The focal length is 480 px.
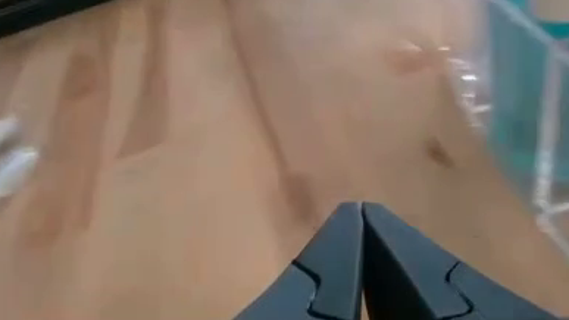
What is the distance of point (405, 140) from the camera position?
229 mm

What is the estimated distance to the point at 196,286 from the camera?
20.2 centimetres

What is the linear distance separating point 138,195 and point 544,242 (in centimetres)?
19.1

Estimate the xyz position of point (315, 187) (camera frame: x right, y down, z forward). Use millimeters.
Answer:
(15, 12, 223)

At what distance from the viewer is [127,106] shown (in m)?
0.33

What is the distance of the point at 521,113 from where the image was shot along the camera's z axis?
0.568 ft

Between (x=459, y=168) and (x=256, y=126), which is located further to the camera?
(x=256, y=126)

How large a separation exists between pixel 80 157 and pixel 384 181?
0.19 m

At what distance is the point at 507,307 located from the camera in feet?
0.20

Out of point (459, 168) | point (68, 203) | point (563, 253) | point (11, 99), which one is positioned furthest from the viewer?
point (11, 99)

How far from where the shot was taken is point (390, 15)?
0.32 metres

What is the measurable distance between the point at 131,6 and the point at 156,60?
0.433 ft

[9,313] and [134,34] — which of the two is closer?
[9,313]

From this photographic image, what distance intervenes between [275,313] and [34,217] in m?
0.24

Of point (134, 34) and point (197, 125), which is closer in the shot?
point (197, 125)

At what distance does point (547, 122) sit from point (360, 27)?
18.3 centimetres

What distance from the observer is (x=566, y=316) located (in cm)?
14.8

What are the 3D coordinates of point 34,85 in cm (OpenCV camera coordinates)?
(-19.8, -5.9, 39.3)

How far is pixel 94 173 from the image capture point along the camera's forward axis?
0.28 meters

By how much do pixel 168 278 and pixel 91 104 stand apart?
18.2cm

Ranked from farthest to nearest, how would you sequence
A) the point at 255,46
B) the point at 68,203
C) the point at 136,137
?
the point at 255,46, the point at 136,137, the point at 68,203

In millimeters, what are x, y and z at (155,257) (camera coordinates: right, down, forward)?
(-57, 43, 220)

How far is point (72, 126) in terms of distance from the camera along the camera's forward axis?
32.9 cm
